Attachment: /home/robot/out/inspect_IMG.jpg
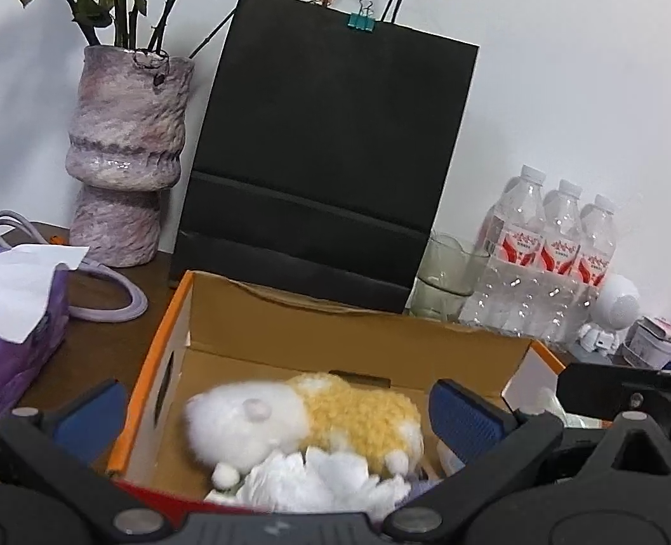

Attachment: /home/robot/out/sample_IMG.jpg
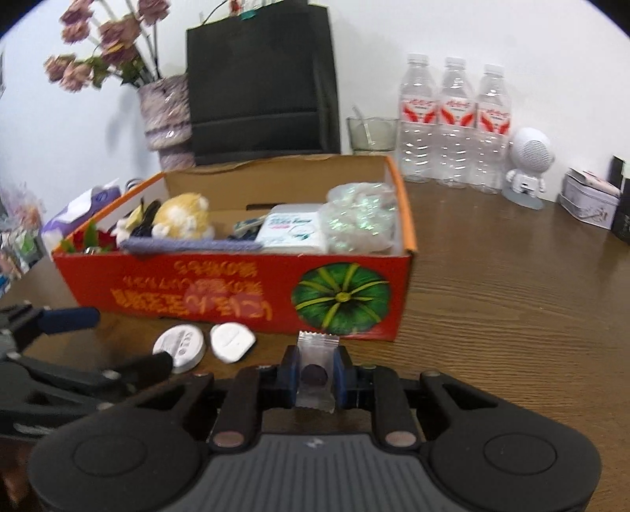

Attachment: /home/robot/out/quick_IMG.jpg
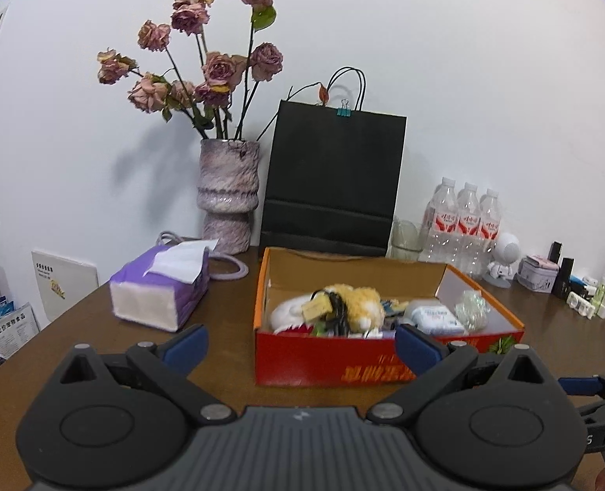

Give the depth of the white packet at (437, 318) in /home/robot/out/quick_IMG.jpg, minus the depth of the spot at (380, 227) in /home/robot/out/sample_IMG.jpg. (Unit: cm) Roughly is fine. 14 cm
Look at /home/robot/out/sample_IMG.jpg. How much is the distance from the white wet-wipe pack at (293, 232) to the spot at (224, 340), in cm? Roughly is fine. 10 cm
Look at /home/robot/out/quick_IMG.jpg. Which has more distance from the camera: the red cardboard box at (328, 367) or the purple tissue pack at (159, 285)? the purple tissue pack
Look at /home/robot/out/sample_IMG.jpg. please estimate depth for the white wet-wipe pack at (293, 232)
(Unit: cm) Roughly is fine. 23 cm
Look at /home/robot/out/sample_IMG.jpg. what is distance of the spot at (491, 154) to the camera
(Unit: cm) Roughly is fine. 39 cm
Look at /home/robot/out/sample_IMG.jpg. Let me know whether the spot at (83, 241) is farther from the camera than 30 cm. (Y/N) N
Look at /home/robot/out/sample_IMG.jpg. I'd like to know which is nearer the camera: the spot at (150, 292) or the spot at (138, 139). the spot at (150, 292)
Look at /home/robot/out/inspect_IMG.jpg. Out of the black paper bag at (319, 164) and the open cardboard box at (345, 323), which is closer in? the open cardboard box
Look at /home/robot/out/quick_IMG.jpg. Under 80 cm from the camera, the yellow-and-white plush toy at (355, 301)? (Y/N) Y
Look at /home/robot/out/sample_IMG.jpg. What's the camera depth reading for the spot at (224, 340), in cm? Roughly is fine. 19 cm
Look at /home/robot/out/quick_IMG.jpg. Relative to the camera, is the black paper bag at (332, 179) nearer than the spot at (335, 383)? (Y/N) N
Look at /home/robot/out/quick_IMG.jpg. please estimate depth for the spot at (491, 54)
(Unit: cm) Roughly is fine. 51 cm
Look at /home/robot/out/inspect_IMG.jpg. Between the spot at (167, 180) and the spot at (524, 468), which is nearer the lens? the spot at (524, 468)
